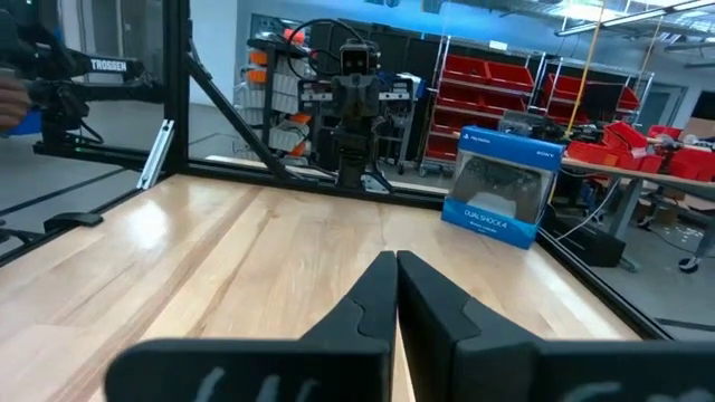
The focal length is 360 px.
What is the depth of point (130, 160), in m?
0.718
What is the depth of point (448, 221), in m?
0.694
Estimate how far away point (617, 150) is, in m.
2.351
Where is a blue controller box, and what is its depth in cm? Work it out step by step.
Pixel: (507, 168)
Edges: (490, 236), (513, 136)
Size in the image = sqrt((513 - 490)^2 + (236 - 136)^2) = 103 px
Real size: about 17.9 cm
Depth = focal length * real size / size in the image = 360 * 17.9 / 103 = 62.6 cm
